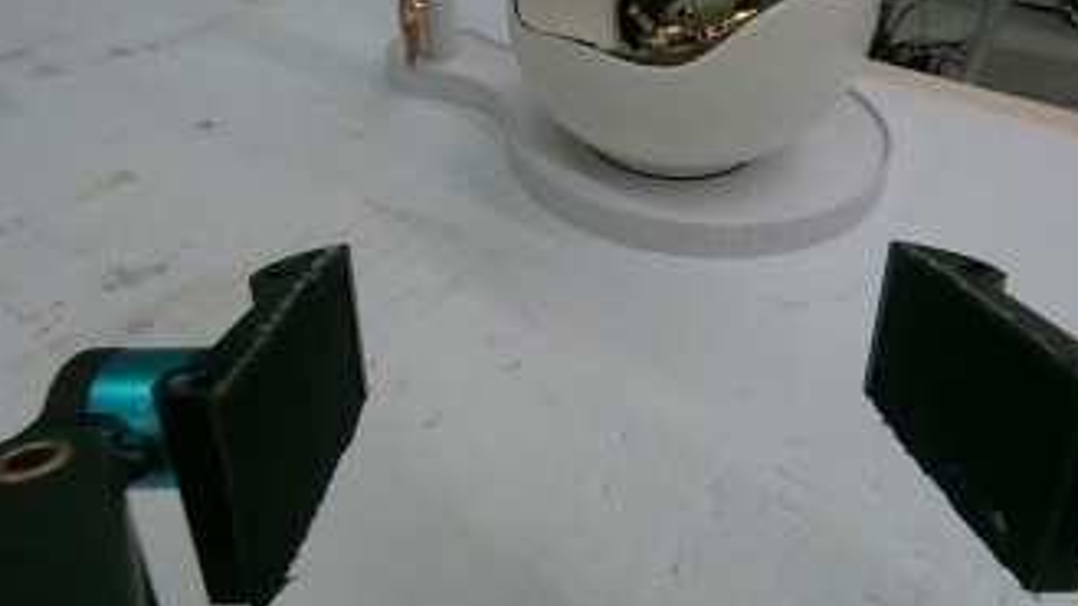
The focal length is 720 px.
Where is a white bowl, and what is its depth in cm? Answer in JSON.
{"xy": [683, 122], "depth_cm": 23.6}
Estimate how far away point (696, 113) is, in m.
0.232
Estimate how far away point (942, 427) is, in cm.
9.5
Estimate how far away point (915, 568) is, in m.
0.171
